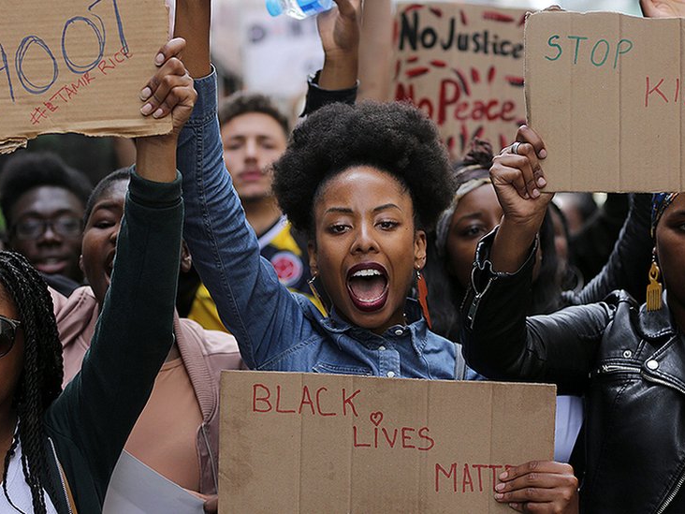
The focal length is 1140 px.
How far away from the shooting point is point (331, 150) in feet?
9.65

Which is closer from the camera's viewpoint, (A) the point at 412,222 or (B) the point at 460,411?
(B) the point at 460,411

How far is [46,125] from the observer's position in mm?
2406

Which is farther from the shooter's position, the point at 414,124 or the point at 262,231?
the point at 262,231

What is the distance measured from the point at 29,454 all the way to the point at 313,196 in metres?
0.97

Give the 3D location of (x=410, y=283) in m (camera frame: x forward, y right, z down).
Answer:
(2.84, 0.17, 0.07)

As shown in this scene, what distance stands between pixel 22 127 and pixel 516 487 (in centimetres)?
128

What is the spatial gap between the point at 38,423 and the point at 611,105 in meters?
1.45

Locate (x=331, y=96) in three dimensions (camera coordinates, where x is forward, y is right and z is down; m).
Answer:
(3.45, -0.03, -0.48)

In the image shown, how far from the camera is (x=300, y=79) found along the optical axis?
739 centimetres

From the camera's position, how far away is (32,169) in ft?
16.4

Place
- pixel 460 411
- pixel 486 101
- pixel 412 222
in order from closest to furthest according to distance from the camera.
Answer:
pixel 460 411 < pixel 412 222 < pixel 486 101

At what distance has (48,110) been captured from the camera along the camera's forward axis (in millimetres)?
2406

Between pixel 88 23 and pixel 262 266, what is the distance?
2.38 ft

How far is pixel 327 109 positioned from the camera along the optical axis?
3.10 m

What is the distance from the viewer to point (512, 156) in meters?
2.48

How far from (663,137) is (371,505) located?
1021mm

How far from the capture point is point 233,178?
493 centimetres

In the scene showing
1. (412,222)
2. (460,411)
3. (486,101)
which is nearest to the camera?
(460,411)

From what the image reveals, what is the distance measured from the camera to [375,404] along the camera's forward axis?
2443mm

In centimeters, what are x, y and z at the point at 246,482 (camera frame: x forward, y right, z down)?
(244, -21, 48)

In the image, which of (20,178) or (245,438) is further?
(20,178)

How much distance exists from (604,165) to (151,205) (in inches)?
38.7
